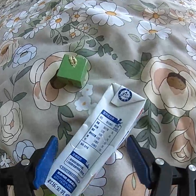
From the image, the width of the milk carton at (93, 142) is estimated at 3.5 centimetres.
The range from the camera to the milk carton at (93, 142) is 9.8 centimetres.
